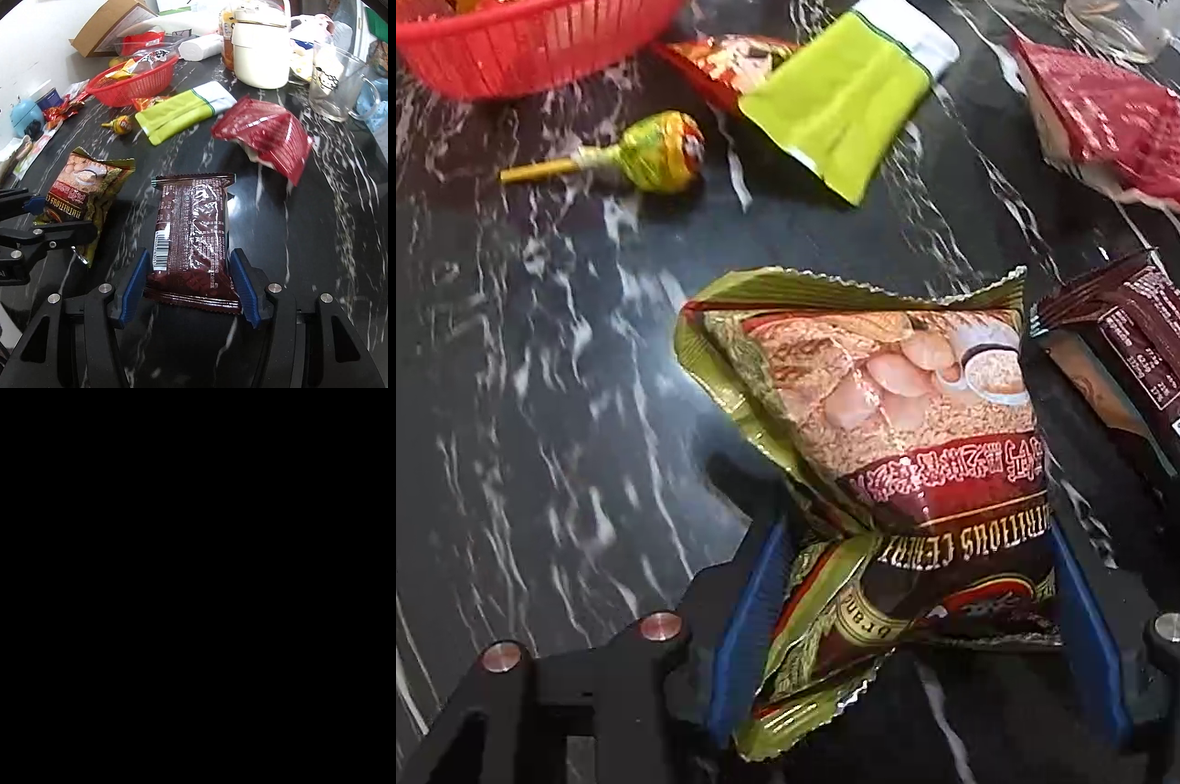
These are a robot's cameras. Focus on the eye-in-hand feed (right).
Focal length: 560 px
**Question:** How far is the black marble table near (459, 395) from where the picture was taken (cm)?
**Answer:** approximately 14.4 centimetres

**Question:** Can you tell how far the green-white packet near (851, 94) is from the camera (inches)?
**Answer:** approximately 7.3 inches

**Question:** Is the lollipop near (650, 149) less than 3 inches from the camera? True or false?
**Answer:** false

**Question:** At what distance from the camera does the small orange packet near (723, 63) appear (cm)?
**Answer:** approximately 17.9 centimetres

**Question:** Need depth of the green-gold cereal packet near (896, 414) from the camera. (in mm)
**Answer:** approximately 94 millimetres

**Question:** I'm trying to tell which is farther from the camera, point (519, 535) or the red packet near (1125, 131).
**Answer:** the red packet near (1125, 131)

